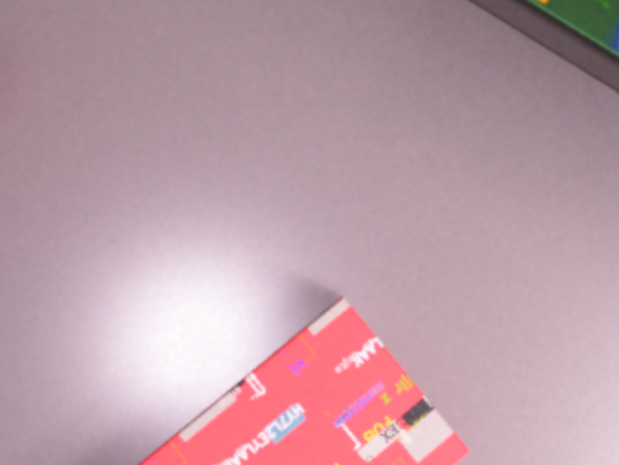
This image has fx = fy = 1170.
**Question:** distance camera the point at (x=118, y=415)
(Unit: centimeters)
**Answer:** About 54.0 cm from the camera.

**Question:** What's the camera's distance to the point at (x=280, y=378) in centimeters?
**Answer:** Roughly 51.5 cm.

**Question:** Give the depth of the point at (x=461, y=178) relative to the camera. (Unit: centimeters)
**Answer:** It's about 54.1 cm away.

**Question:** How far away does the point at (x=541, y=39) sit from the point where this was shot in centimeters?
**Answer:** 35.5 cm or so.

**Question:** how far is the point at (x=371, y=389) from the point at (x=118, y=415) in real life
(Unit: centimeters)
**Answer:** Just about 11.6 cm.

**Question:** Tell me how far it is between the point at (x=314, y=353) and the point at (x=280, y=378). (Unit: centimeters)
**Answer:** It comes to 1.8 cm.

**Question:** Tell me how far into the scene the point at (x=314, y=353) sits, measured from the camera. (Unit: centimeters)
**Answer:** About 51.5 cm from the camera.

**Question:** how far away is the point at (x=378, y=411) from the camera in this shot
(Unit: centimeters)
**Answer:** Depth: 51.4 cm.

